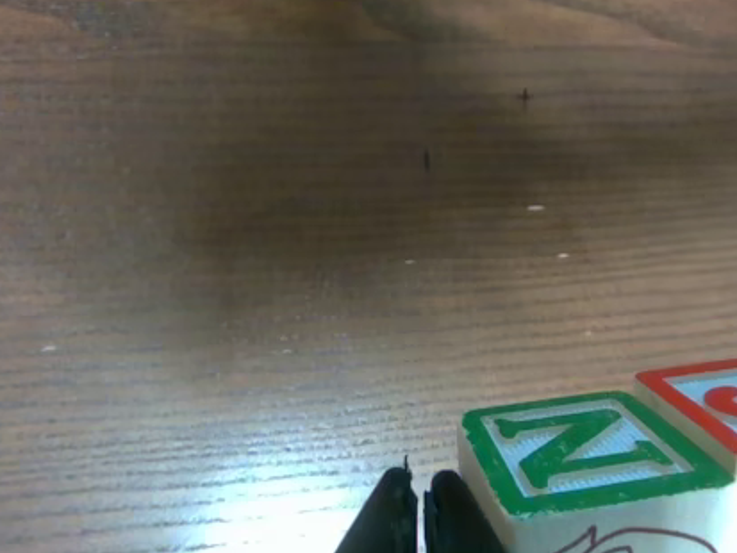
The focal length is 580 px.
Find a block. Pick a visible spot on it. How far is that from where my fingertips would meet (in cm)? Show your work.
Where the fingertips would meet: at (417, 500), depth ≈ 9.5 cm
Block: at (595, 484), depth ≈ 7.3 cm
Forward = object depth - fingertip depth = 7.3 - 9.5 = -2.2 cm
Right of the fingertips ≈ 2.3 cm
Down from the fingertips ≈ -1.0 cm
Distance = sqrt(forward^2 + right^2 + down^2) = sqrt((-2.2)^2 + 2.3^2 + (-1.0)^2) = 3.3 cm
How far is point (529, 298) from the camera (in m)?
0.18
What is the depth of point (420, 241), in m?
0.18
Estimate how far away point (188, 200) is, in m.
0.16
